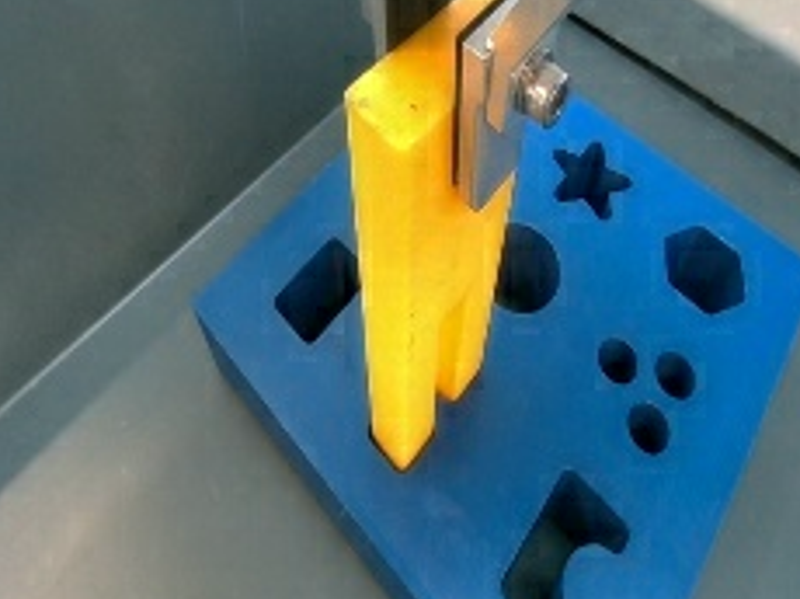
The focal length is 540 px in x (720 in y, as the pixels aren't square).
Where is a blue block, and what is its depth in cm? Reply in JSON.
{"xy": [554, 531], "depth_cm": 26.1}
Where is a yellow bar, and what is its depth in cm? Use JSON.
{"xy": [429, 266], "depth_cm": 16.0}
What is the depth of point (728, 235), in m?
0.29
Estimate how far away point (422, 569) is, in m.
0.21
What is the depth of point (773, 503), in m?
0.27
